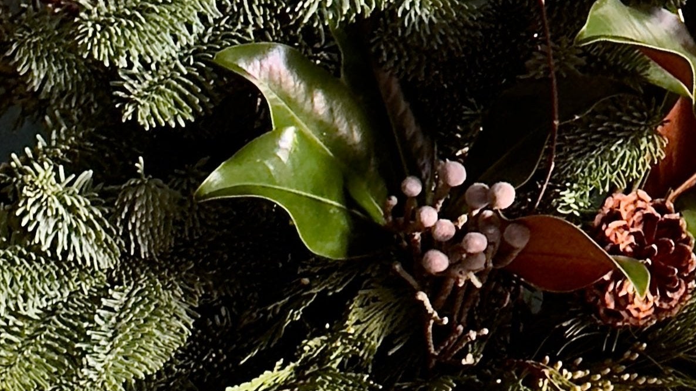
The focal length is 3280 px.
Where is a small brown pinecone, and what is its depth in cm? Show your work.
Position in the image: (654, 250)
Opposite edges: (641, 323), (646, 193)
Size in the image = sqrt((646 - 641)^2 + (323 - 193)^2) = 130 px
Actual size: about 5.9 cm
Distance = focal length * actual size / size in the image = 3280 * 5.9 / 130 = 148.9 cm
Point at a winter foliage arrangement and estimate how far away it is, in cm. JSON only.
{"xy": [425, 160], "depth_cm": 151.4}
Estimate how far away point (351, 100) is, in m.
1.486
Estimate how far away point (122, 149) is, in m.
1.511
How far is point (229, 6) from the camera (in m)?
1.485
